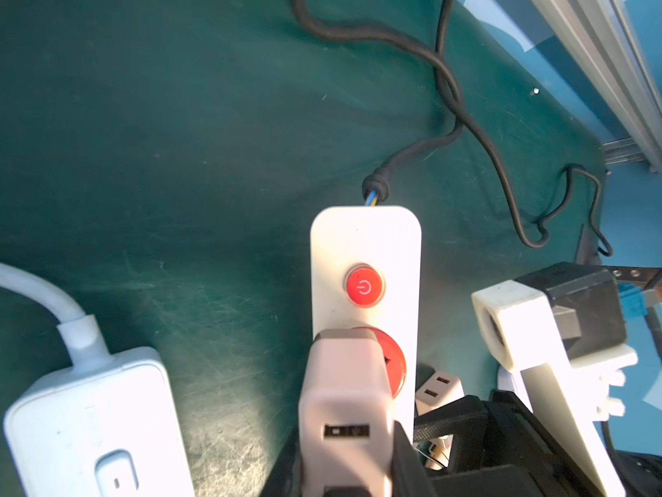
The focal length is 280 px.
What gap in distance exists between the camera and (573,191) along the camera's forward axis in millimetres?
414

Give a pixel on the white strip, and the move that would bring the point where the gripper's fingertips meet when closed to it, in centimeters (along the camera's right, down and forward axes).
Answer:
(94,429), offset (-8.9, 0.3, 0.8)

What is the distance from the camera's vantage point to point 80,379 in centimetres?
9.9

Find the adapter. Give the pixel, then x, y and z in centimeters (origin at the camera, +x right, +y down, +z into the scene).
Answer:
(346, 404), at (0.4, 3.5, 6.4)

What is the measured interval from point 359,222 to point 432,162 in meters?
0.161

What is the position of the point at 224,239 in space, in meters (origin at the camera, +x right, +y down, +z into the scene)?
(-0.055, -0.004, 0.148)

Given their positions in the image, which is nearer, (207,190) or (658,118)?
(207,190)

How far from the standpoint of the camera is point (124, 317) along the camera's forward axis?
0.412 feet

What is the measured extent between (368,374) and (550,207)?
43.1cm

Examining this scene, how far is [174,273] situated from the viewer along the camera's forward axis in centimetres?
13.6

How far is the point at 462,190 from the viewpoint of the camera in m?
0.260

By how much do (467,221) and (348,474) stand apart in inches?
9.88

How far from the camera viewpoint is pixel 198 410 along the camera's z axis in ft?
0.462

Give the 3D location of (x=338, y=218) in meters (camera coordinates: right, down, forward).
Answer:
(0.003, -0.010, 0.105)

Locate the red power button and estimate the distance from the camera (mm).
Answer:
(363, 286), 103 mm

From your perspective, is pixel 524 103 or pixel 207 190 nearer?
pixel 207 190

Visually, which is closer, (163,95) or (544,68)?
(163,95)

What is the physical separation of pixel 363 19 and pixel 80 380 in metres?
0.232

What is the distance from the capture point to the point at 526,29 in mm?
269

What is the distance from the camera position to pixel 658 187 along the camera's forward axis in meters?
0.495
